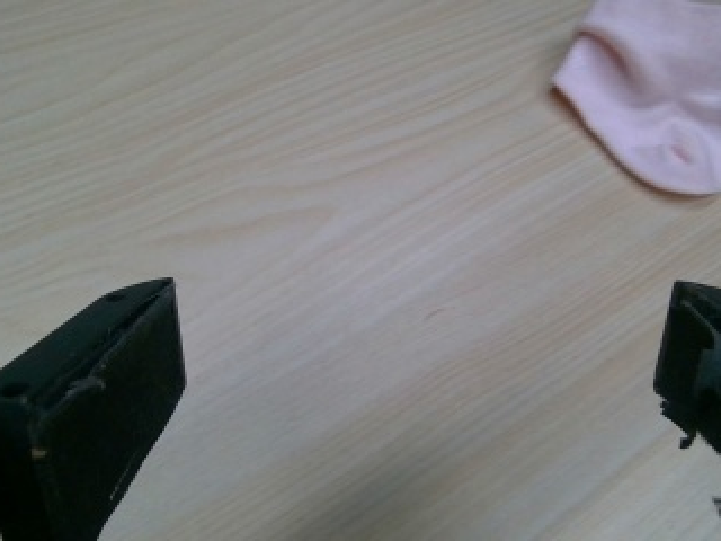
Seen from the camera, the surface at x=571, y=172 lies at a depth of 21.4 cm.
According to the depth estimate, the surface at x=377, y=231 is 19.4 cm from the camera.
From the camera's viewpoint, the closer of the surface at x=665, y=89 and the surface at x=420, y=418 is the surface at x=420, y=418.
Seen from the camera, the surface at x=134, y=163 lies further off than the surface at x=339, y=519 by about 6.8 cm.
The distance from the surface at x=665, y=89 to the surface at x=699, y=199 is 5.4 cm.
